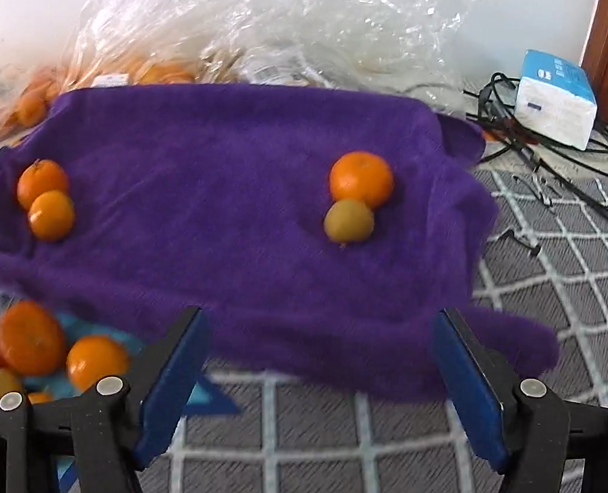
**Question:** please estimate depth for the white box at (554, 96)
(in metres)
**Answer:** 0.278 m.

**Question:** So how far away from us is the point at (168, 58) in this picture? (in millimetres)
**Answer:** 331 mm.

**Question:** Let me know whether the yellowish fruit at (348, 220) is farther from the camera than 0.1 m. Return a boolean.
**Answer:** True

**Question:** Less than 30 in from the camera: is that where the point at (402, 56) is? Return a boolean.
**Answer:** True

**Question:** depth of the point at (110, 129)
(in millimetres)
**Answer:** 291 mm.

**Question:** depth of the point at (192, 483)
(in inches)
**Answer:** 5.3 in.

